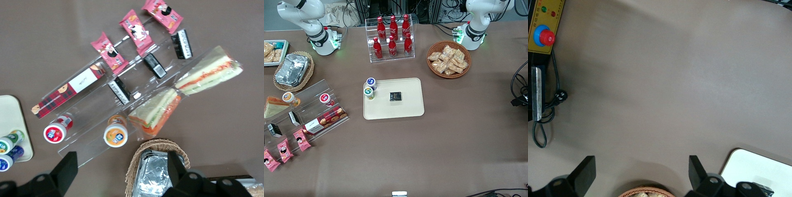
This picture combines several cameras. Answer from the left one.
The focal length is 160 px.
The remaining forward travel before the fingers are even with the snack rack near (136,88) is 42.6 cm.
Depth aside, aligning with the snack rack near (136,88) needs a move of 1.7 cm right and 3.8 cm up.
